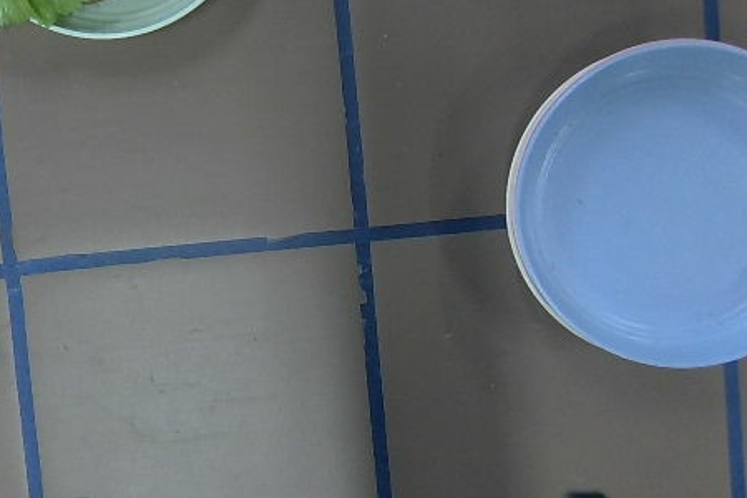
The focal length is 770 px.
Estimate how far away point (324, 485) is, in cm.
53.5
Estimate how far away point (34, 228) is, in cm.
53.0
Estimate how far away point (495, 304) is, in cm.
52.5
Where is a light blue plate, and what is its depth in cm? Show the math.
Pixel: (649, 175)
Edge pixels: (648, 43), (648, 362)
Span in pixels = 362 - 43 = 319 px
True span ≈ 20.2 cm
Depth = focal length × true span / span in pixels = 770 × 20.2 / 319 = 48.8 cm
